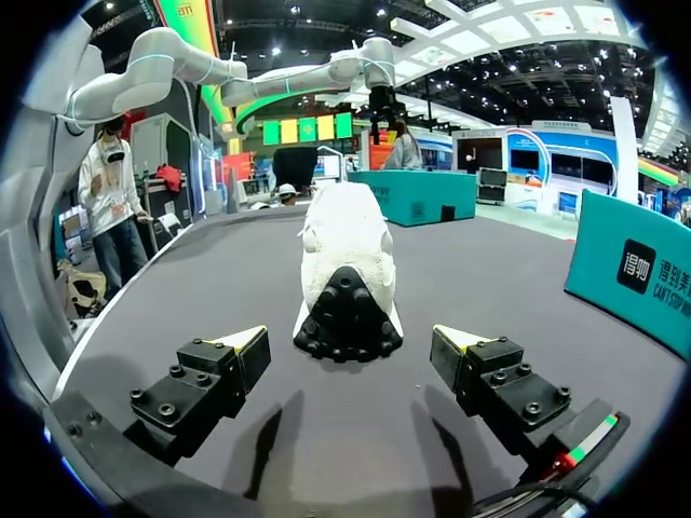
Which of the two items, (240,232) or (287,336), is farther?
(240,232)

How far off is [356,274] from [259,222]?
625 mm

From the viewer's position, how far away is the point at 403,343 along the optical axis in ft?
0.583

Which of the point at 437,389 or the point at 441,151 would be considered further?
the point at 441,151

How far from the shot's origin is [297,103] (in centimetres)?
680.7

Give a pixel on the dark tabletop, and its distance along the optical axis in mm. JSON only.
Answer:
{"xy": [194, 291], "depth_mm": 267}

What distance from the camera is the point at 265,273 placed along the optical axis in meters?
0.324

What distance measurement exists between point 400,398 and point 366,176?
0.659m

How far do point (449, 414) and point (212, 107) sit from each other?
8439 mm

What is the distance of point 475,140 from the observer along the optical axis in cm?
644.9

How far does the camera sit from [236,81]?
534 millimetres

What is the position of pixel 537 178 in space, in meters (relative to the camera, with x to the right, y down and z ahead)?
(5.574, -2.084, 4.786)

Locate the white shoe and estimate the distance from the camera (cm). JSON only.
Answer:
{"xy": [346, 243], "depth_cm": 15.1}

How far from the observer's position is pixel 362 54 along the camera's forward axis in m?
0.524

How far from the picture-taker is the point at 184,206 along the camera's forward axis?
6.995ft

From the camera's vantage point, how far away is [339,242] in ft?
0.498

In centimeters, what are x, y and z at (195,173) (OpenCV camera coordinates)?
(-418.5, -209.7, 504.7)

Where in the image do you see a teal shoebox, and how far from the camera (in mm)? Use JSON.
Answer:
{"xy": [416, 196], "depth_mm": 544}

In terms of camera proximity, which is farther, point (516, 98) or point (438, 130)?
point (438, 130)

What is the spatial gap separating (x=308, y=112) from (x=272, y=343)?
8486 millimetres
